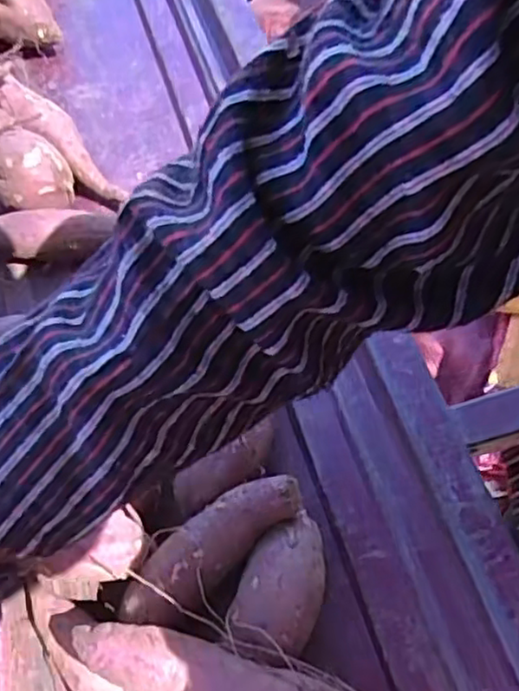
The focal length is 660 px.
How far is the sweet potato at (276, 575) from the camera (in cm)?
39.7
